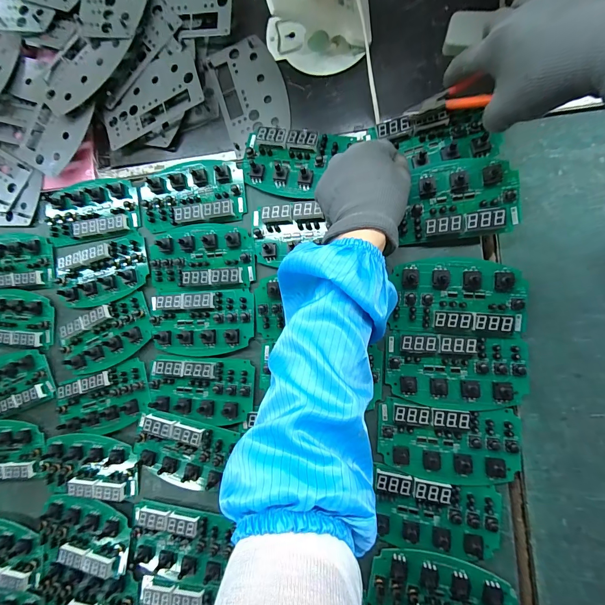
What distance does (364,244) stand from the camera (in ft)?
0.883

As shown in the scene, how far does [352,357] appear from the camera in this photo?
24.0cm

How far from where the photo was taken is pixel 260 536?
0.601ft

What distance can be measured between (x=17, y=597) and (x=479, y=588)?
23.42 inches

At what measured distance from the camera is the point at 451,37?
0.374 metres

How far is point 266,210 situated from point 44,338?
0.380 m

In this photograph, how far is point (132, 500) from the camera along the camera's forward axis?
42.4cm

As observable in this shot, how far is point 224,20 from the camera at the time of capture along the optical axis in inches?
16.33

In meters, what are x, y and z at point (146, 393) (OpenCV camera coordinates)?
(-0.211, 0.122, 0.428)

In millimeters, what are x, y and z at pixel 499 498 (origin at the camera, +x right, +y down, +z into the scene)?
(213, 212, 344)

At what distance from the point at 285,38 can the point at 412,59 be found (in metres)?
0.167

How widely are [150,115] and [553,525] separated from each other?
2.305 feet

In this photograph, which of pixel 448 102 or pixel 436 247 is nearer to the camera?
pixel 448 102

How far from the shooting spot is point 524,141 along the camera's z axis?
1.196 ft

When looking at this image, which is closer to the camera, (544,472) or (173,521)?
(544,472)

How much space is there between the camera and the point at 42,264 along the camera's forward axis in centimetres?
46.8

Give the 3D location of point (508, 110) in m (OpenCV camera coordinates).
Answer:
(0.171, -0.159, 0.264)

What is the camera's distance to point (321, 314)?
24.9 centimetres

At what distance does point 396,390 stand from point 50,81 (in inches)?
24.43

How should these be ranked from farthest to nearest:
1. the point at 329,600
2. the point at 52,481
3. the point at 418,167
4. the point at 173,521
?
the point at 52,481
the point at 173,521
the point at 418,167
the point at 329,600

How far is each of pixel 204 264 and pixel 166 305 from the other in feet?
0.241

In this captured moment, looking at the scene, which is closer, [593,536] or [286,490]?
[286,490]

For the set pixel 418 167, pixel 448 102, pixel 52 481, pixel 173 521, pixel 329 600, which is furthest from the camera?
pixel 52 481
